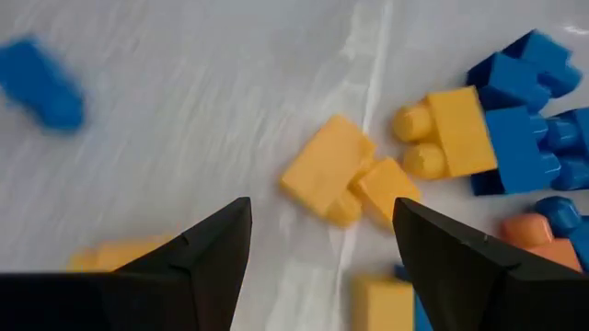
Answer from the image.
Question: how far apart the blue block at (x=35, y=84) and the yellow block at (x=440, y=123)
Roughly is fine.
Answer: about 27 cm

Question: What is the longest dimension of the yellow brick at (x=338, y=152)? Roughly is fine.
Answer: about 6 cm

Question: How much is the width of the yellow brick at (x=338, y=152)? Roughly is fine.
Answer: about 4 cm

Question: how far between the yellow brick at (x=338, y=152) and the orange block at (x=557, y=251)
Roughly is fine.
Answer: about 17 cm

